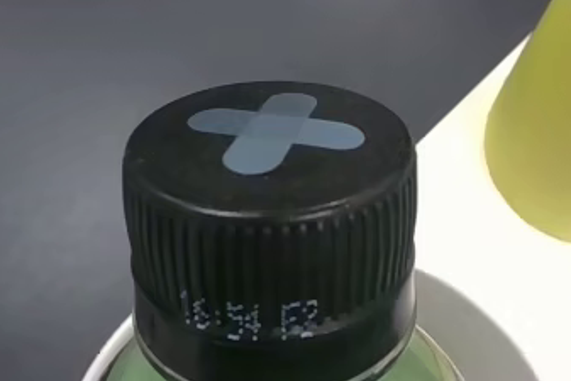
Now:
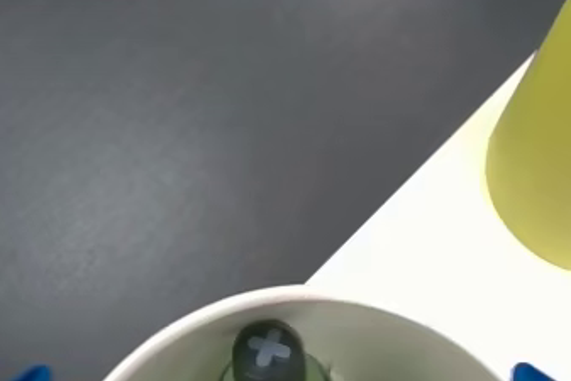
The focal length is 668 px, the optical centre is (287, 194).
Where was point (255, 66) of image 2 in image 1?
[255, 48]
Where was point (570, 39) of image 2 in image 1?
[568, 13]
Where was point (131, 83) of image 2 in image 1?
[132, 63]
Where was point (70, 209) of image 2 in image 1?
[71, 187]
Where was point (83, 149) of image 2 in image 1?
[84, 128]
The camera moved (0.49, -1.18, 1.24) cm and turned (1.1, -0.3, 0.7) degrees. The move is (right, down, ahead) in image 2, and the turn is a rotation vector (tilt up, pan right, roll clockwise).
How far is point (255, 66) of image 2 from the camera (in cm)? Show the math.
Same point in image 1: (255, 48)
Lens distortion: small
Corrected for the turn = (255, 48) rotated by (-1.1, 0.3, -0.7) degrees = (257, 62)
Disparity in y = 62 - 66 = -4 px, too small to triangulate
Depth ≈ 135.9 cm
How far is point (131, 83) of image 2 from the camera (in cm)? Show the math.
Same point in image 1: (132, 63)
Lens distortion: small
Corrected for the turn = (132, 63) rotated by (-1.1, 0.3, -0.7) degrees = (135, 78)
Disparity in y = 78 - 83 = -5 px, too small to triangulate
Depth ≈ 134.3 cm
